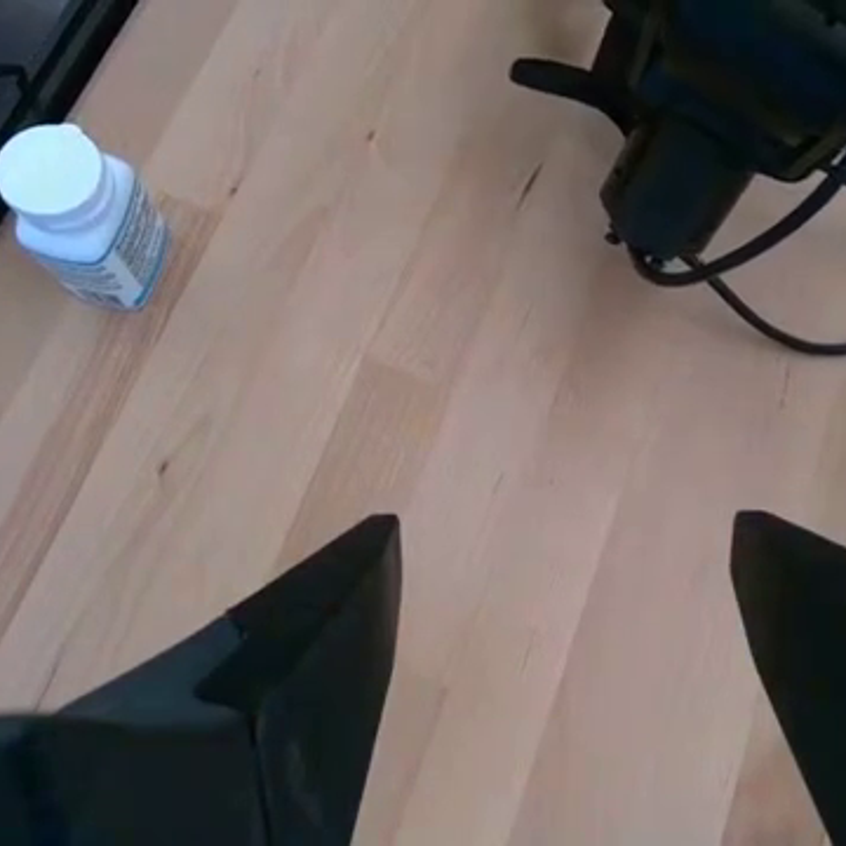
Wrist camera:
Of the right or left border of the picture, which does the white bottle located at 90,226 sit nearer to? -> left
Panning which way, left or right, would bring the white cap located at 48,168 through the centre of the view before it exits? -> left
Which side edge of the image is the white bottle located at 90,226 not close to, left or right? -> right
